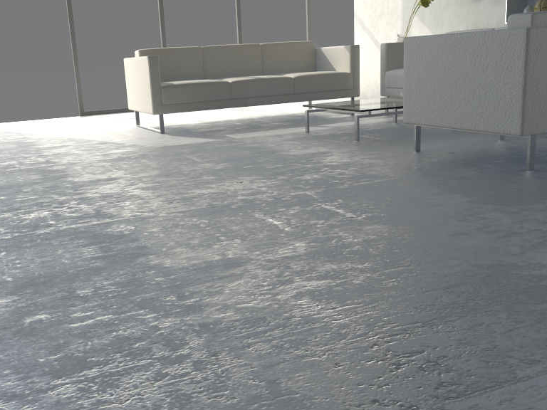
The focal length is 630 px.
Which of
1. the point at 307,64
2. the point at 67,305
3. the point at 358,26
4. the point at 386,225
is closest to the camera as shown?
the point at 67,305

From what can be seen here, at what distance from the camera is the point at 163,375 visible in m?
1.11

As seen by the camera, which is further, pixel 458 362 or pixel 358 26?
pixel 358 26

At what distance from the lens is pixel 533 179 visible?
261 cm

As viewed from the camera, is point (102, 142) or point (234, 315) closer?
point (234, 315)

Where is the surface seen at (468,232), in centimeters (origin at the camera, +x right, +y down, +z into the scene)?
(58, 8, 191)

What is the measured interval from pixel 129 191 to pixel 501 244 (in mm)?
1587

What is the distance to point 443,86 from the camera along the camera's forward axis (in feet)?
10.2

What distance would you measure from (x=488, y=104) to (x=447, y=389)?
2072 millimetres

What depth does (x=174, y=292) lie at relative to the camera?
1.51 m

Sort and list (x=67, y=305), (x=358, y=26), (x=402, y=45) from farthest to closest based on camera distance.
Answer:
(x=358, y=26), (x=402, y=45), (x=67, y=305)

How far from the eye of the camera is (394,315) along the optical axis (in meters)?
1.33

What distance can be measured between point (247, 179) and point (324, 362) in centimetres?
182

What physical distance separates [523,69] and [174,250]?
1.69 metres

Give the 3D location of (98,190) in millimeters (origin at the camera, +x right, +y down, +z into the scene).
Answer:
(-783, -66, 2794)

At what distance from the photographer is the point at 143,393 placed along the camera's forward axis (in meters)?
1.05

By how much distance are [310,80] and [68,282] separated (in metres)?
4.04

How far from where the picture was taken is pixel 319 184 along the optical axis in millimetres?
2701

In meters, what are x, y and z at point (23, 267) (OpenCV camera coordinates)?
(-0.71, 0.18, 1.75)

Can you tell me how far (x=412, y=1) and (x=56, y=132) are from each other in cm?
360

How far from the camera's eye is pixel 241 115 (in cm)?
611

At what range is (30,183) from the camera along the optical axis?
3049 millimetres

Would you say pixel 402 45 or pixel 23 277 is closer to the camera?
pixel 23 277
